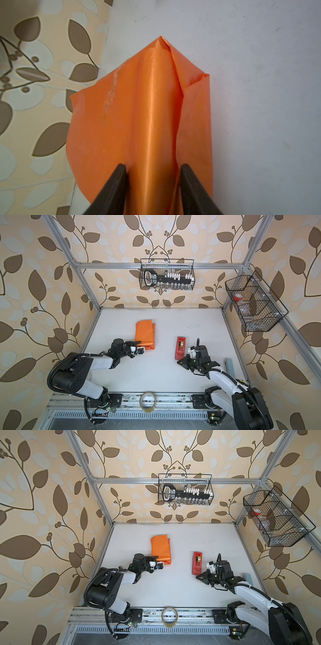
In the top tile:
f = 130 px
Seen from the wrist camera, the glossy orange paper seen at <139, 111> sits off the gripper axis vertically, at 3.5 cm up.
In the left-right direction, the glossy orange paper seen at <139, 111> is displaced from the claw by 1.0 cm left.
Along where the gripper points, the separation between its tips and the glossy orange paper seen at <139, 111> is 2.1 cm.
